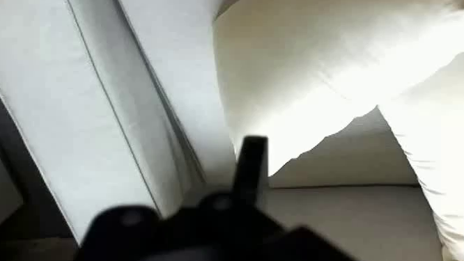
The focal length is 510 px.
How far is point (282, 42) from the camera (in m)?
0.635
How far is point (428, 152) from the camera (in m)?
0.711
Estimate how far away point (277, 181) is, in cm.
101.2
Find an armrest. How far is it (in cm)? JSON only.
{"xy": [52, 62], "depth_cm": 87.6}
